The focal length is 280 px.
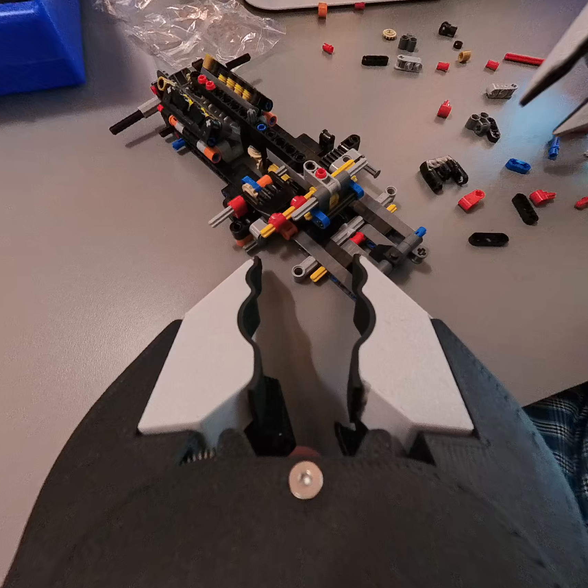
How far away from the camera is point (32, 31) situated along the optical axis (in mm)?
177

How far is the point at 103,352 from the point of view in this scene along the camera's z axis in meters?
0.145

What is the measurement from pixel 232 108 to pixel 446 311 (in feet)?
0.575

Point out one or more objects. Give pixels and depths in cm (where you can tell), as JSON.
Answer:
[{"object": "clear plastic bag", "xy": [192, 23]}, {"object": "part-built lego chassis", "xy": [281, 180], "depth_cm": 15.2}, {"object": "blue bin", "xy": [25, 30], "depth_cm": 17.5}]

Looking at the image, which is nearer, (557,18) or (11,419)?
(11,419)

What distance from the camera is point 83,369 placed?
142mm

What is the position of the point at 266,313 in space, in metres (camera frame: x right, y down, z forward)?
(-0.014, 0.011, 0.152)

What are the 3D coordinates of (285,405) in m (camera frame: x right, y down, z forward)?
(-0.003, 0.053, 0.135)

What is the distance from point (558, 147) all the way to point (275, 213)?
224 millimetres

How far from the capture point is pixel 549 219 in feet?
0.578

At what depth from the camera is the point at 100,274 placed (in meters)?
0.161

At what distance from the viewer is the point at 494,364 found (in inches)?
5.55

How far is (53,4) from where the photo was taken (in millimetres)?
193

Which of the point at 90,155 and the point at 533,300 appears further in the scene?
the point at 90,155

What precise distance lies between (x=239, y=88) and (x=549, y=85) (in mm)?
202

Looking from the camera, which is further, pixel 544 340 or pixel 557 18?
pixel 557 18

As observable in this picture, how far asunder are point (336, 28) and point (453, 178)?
0.205m

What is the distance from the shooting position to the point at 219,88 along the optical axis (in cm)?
17.2
